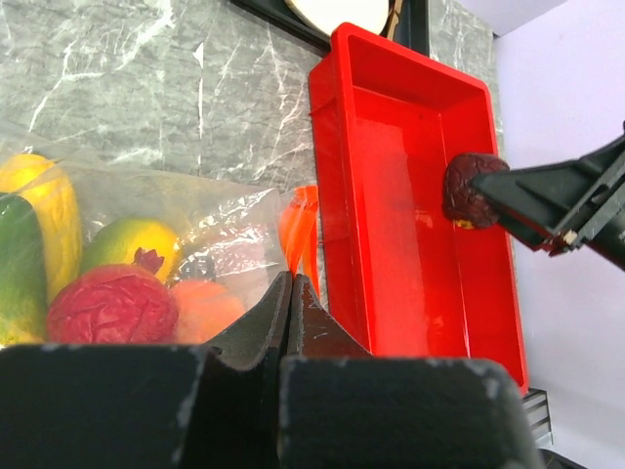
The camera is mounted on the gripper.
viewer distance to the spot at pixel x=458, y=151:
570 millimetres
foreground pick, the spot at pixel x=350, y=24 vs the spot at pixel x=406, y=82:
the spot at pixel x=350, y=24
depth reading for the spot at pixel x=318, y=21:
450 millimetres
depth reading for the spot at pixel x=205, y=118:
361 millimetres
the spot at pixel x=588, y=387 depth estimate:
644 millimetres
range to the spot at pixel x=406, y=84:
493 millimetres
